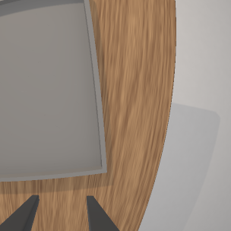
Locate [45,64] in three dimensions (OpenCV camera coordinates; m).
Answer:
(-0.068, -0.053, 0.161)

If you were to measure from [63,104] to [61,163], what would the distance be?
0.208 feet

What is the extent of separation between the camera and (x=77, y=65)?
0.169m

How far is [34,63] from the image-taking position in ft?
0.519

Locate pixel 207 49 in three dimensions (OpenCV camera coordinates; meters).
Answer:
(0.745, -0.518, 1.222)

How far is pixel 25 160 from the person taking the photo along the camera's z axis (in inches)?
6.62

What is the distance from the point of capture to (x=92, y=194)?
195 mm

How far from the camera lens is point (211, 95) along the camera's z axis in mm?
1279

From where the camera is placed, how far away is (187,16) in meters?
1.150

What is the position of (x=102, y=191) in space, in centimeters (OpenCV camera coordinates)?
(-1.3, 9.0, 19.8)

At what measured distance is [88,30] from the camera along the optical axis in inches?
6.21

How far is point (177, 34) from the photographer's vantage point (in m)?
1.146

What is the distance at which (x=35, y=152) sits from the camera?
0.557ft
